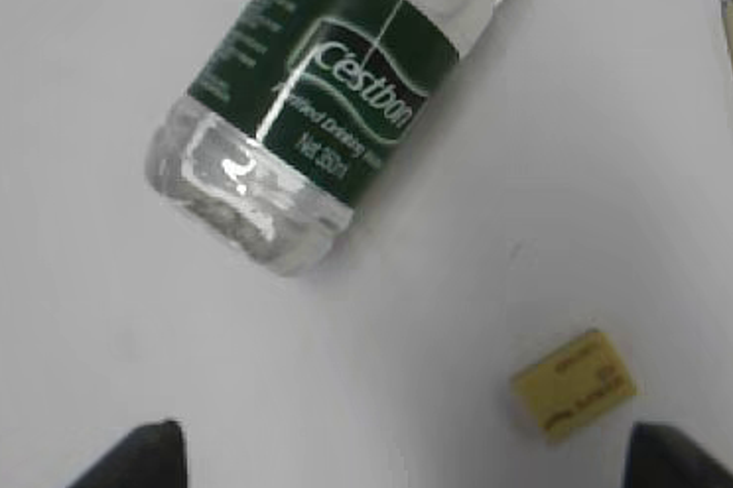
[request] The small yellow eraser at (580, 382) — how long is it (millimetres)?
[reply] 32 millimetres
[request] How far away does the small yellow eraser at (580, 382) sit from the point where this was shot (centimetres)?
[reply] 29.1 centimetres
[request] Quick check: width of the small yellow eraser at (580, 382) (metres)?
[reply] 0.022 metres
